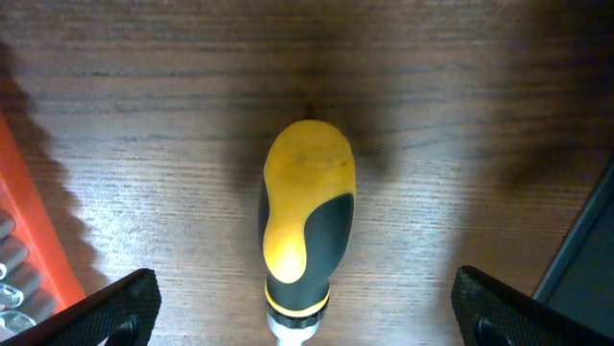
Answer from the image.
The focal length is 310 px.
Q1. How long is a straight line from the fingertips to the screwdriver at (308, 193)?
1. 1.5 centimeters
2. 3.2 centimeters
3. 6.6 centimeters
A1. 2

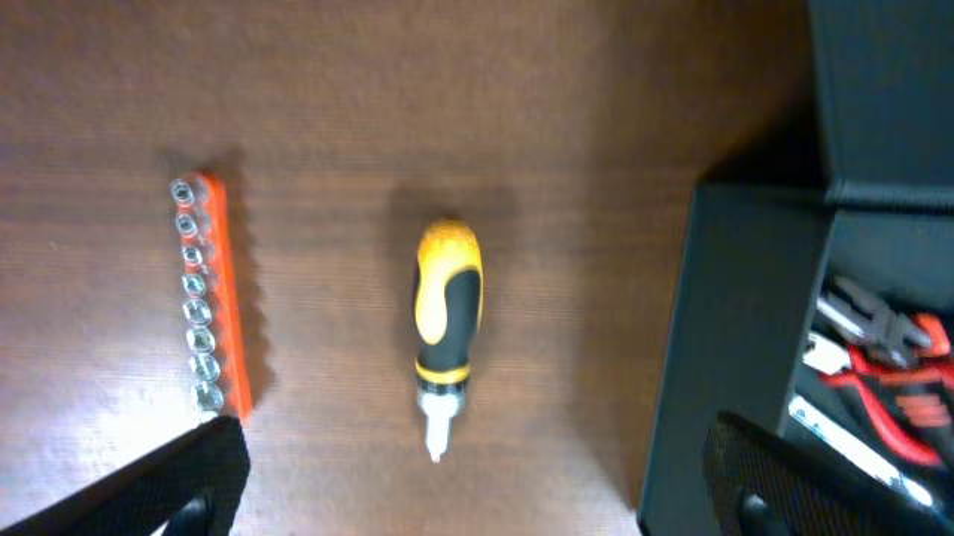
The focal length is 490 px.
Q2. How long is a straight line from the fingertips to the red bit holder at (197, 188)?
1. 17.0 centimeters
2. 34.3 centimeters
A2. 1

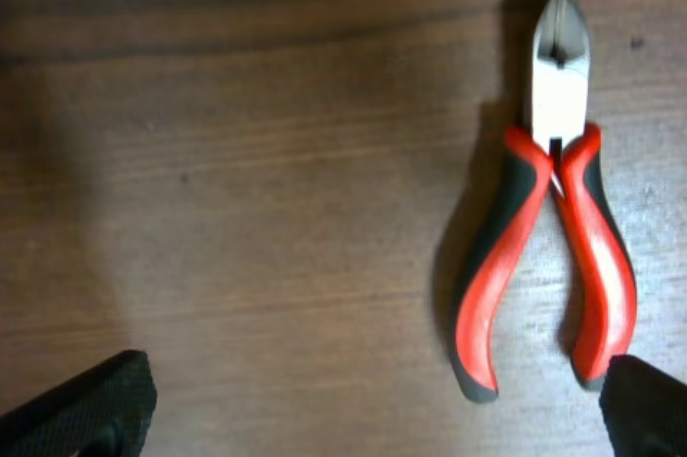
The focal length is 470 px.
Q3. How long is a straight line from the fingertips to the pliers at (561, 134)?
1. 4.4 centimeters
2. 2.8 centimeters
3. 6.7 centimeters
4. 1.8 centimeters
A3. 3

